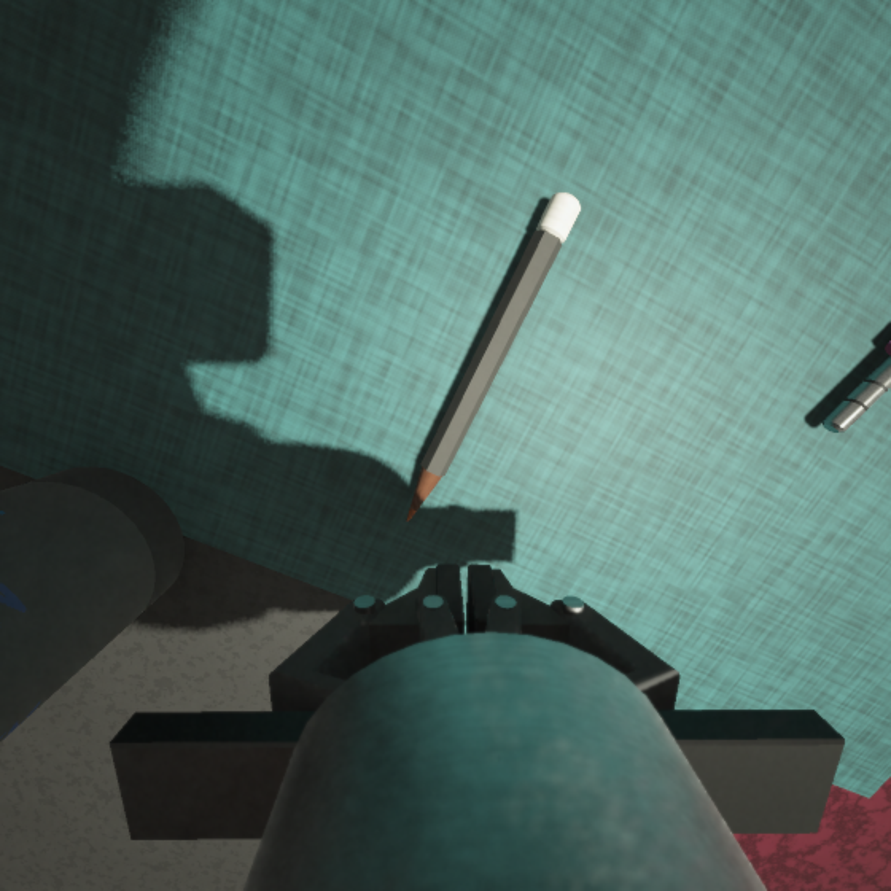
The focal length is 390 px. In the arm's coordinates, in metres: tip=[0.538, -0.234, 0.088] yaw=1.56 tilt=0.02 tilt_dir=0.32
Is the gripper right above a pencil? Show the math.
Pencil: pixel (497, 341)
Where the gripper would land: (456, 540)
Error right in the picture ≈ 0.010 m
Error up in the picture ≈ 0.069 m
Picture right, in the arm's axes = (cos(yaw), sin(yaw)) = (cos(1.56), sin(1.56)) = (0.011, 1.000)
Picture up, in the arm's axes = (-sin(yaw), cos(yaw)) = (-1.000, 0.011)
Move = error right · picture right + error up · picture up = 0.010 · (0.011, 1.000) + 0.069 · (-1.000, 0.011) = (-0.069, 0.011) m
Goal = tip + move = (0.538, -0.234) + (-0.069, 0.011) = (0.469, -0.223) m
Length of the move = √((-0.069)² + 0.011²) = 0.070 m
Lined up (within 0.02 m)? 0.070 ≥ 0.02, so no
